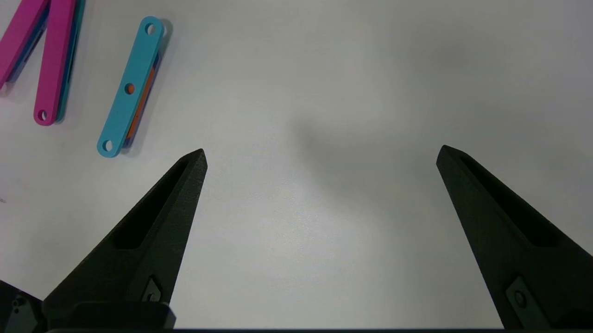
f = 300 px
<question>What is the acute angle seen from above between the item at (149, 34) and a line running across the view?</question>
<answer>Around 67 deg</answer>
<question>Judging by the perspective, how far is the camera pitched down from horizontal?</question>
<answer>Around 79 deg</answer>
